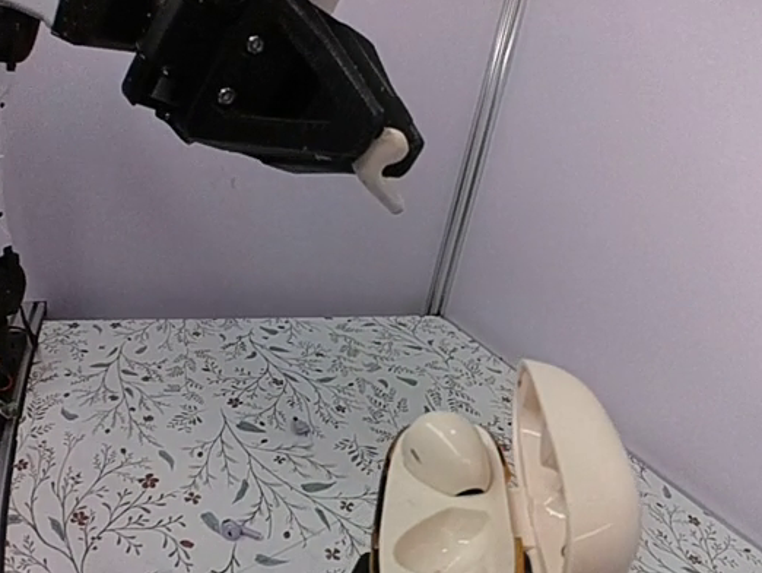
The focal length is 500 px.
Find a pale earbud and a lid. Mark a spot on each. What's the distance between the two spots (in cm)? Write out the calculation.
Pale earbud: pixel (445, 456), depth ≈ 8.2 cm
Lid: pixel (578, 497), depth ≈ 6.3 cm
Gap in the image plane ≈ 1.8 cm
Depth gap = 8.2 - 6.3 = 1.9 cm
Straight-line distance = √(gap in the image plane² + depth gap²) = √(1.8² + 1.9²) = 2.6 cm
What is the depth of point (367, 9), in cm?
69.7
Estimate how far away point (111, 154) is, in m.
0.581
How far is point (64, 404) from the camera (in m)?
0.424
